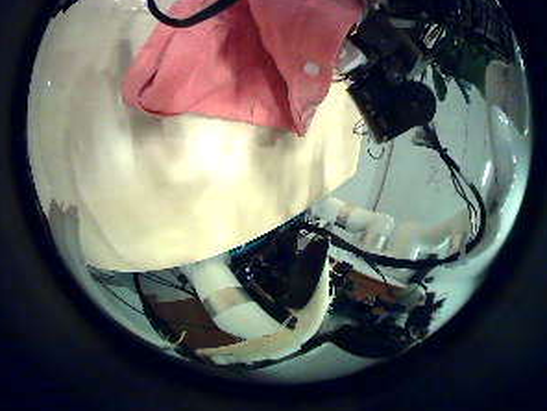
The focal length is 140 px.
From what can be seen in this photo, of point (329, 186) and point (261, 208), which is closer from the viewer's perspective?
point (261, 208)

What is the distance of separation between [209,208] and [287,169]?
18.4cm

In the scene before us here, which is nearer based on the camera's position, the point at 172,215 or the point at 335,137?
the point at 172,215

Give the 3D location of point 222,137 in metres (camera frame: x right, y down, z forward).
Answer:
(-0.079, -0.094, 0.188)

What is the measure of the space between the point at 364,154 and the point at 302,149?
103.1cm

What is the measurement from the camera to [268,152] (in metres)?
0.261

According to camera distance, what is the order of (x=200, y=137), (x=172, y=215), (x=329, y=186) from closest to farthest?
(x=200, y=137) < (x=172, y=215) < (x=329, y=186)

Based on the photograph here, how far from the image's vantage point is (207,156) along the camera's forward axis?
19.2 centimetres

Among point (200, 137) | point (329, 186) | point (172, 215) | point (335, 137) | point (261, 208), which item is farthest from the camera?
point (329, 186)

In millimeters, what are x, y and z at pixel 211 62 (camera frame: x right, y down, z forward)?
(-82, -155, 96)

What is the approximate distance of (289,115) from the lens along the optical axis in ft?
0.724

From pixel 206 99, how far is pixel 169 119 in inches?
2.23

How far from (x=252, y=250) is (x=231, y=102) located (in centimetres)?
43.3

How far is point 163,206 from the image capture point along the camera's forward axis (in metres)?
0.193

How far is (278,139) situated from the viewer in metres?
0.257

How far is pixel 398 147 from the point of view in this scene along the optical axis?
798 mm

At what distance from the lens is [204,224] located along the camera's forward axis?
25.7 cm

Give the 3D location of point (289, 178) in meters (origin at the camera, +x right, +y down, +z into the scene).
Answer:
(0.038, -0.063, 0.344)

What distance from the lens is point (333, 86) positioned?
283mm

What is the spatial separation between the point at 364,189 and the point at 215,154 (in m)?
1.344

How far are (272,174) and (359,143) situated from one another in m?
0.610

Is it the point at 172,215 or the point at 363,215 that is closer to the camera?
the point at 172,215

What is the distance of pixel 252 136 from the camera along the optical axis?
0.218 meters
